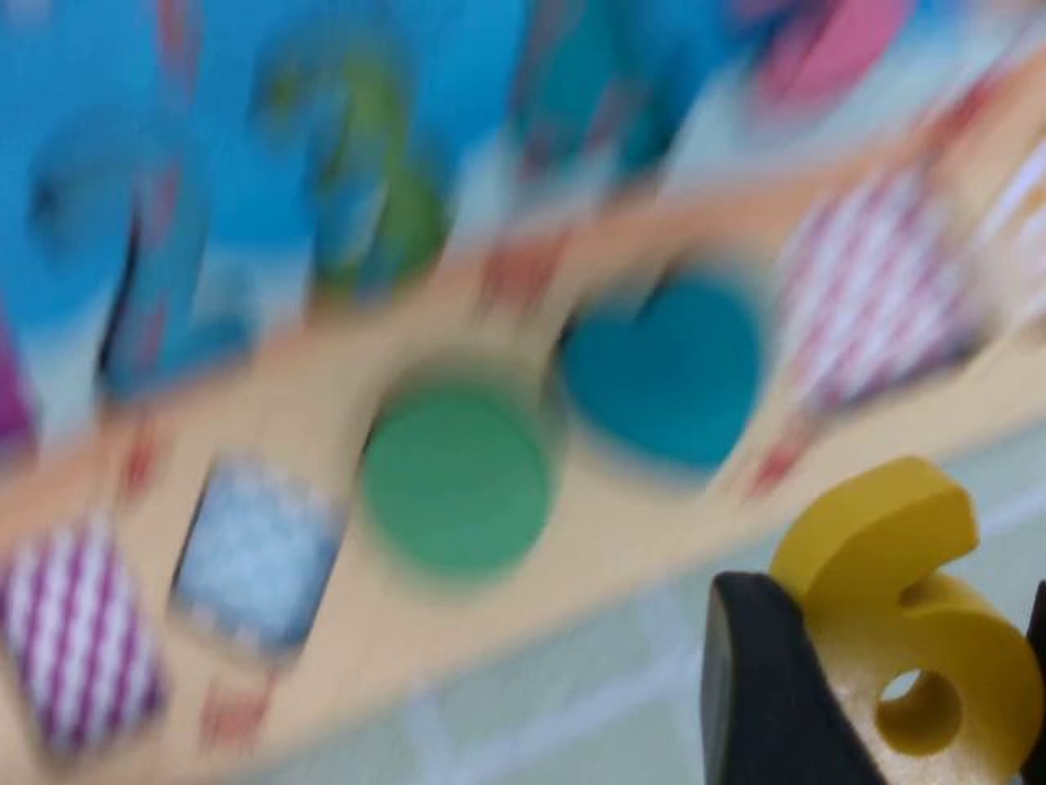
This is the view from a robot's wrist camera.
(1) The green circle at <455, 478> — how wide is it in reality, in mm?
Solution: 36 millimeters.
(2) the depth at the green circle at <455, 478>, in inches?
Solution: 7.5 inches.
